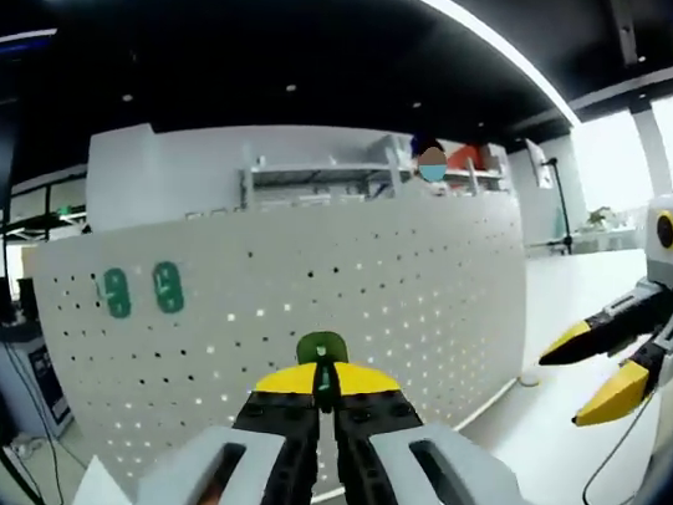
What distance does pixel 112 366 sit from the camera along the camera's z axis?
16.0 centimetres

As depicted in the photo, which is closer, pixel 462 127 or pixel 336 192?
pixel 336 192

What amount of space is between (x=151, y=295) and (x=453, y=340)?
354 millimetres

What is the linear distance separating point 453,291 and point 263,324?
23.9cm

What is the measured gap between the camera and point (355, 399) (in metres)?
0.075

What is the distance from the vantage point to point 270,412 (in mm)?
67

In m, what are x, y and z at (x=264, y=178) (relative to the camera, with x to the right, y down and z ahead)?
(-0.643, -0.662, 2.243)

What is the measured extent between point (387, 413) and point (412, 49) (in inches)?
110.06

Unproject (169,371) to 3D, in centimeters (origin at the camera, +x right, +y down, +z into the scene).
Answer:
(-14.7, 10.9, 18.5)

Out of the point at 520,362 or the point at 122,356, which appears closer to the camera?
the point at 122,356

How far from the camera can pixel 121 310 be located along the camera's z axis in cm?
16.9

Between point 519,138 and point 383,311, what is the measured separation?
5.463m

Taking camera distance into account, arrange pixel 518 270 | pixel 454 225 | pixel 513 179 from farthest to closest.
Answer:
pixel 513 179 → pixel 518 270 → pixel 454 225

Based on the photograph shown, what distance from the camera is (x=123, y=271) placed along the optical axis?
0.566 feet

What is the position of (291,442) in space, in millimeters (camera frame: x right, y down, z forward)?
(-11, 49, 55)

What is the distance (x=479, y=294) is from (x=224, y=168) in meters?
2.669

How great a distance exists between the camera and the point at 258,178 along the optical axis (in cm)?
221.0

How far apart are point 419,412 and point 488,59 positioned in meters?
3.334

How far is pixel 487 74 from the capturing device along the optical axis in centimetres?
226.4

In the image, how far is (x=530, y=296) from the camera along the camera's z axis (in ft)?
2.816

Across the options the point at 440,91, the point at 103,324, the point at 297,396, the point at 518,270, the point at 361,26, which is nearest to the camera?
the point at 297,396

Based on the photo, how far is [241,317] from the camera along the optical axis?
21.5 centimetres

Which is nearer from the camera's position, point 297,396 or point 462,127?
point 297,396
